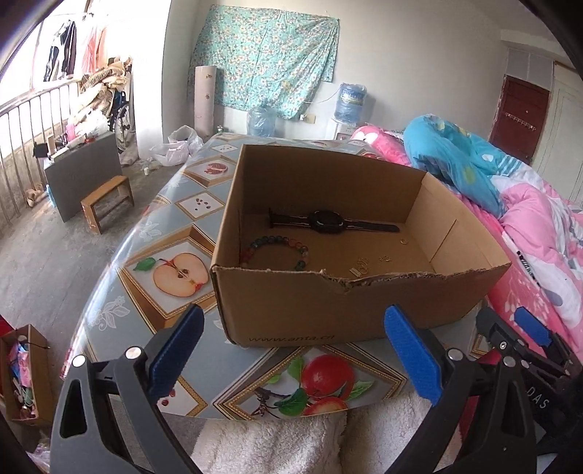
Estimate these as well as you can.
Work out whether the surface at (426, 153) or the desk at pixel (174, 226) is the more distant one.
Looks like the surface at (426, 153).

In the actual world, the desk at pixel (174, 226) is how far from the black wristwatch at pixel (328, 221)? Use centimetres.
23.0 centimetres

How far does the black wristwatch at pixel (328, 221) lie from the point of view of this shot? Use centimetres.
Roughly 33.2 centimetres from the viewpoint.

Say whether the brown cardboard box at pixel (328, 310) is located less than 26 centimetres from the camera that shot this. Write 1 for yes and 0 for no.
1

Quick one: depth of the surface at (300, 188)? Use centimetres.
Depth: 32.3 centimetres.

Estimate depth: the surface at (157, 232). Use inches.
Roughly 11.1 inches.

